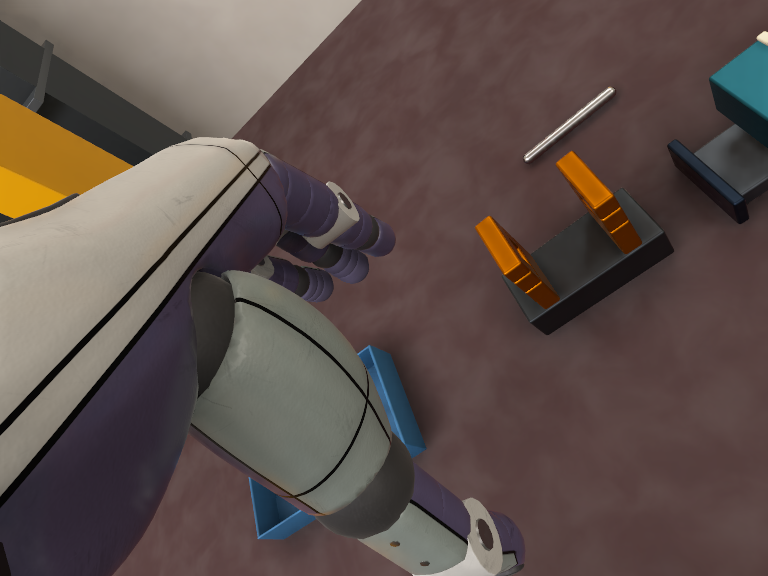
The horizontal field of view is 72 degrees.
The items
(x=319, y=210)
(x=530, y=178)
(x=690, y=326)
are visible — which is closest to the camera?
(x=319, y=210)

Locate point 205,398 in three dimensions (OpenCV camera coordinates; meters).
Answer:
(-0.027, 0.017, 0.080)

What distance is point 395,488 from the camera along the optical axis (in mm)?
100

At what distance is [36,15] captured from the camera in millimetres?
1688

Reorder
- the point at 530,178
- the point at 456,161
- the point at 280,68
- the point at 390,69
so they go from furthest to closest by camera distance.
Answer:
the point at 280,68 → the point at 390,69 → the point at 456,161 → the point at 530,178

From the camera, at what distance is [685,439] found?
0.33 meters

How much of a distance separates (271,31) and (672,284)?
1.94m

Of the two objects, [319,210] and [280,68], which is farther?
[280,68]

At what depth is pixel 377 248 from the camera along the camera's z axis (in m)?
0.20

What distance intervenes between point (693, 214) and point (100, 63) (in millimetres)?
2048

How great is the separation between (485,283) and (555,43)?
0.26 metres

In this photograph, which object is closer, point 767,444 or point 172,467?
point 172,467

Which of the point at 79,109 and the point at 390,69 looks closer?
the point at 390,69

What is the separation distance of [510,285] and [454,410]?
0.12m

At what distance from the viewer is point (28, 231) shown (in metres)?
0.07

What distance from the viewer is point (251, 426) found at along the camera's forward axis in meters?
0.08

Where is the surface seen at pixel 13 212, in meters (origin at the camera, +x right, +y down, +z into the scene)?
(-0.414, -0.084, 0.587)

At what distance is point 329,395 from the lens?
87 millimetres

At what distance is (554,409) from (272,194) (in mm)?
333

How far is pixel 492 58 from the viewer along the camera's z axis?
1.853 feet

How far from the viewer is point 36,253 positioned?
63 millimetres

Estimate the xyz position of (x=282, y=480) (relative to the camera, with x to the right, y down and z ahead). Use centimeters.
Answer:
(-1.7, 3.3, 9.0)
